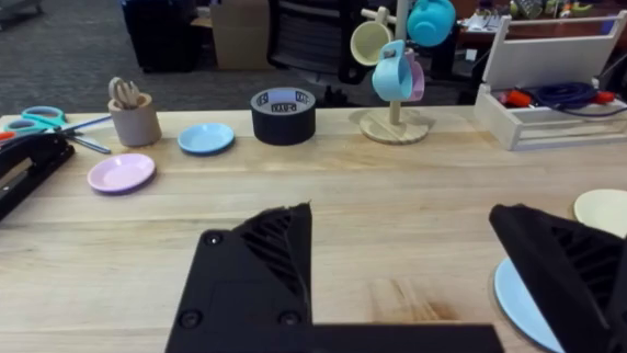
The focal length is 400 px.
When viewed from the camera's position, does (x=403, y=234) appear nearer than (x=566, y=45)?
Yes

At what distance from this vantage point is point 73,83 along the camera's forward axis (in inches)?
118.90

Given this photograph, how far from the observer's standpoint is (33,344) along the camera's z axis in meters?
0.32

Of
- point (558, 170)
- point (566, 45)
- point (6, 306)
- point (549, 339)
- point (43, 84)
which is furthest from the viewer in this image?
point (43, 84)

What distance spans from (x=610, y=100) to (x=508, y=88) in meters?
0.13

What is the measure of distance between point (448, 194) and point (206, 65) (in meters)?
3.08

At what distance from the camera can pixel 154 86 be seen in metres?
2.91

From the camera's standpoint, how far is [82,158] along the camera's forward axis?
0.55m

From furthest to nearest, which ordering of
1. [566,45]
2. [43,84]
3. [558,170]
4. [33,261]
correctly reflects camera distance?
[43,84]
[566,45]
[558,170]
[33,261]

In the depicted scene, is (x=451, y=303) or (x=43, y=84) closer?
(x=451, y=303)

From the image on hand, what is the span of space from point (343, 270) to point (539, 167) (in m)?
0.32

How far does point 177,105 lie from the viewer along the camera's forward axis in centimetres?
260.8

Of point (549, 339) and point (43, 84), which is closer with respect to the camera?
point (549, 339)

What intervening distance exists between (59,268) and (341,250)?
0.28 metres

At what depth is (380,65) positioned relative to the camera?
51.7cm

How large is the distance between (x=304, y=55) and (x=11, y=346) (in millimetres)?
1515

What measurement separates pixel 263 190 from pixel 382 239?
0.523 feet

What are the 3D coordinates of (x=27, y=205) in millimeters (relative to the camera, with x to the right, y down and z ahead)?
(-337, 34, 468)

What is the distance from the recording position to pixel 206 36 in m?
3.48

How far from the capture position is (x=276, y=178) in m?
0.51

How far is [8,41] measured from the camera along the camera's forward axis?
3.92m

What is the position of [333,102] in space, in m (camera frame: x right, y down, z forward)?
(0.109, -0.395, 2.141)

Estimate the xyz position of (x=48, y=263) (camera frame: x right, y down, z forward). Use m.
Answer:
(-0.263, 0.087, 0.394)
